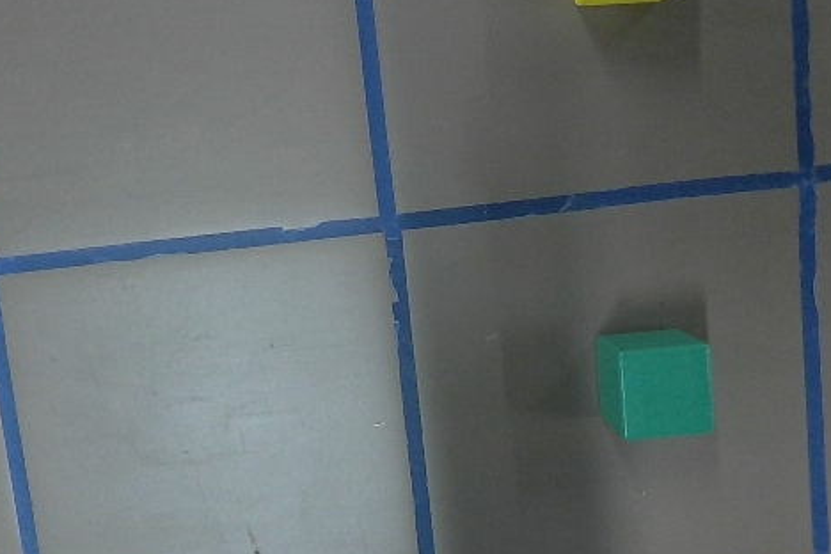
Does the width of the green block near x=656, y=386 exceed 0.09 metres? Nope
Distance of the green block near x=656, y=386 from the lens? Approximately 44.1 centimetres.
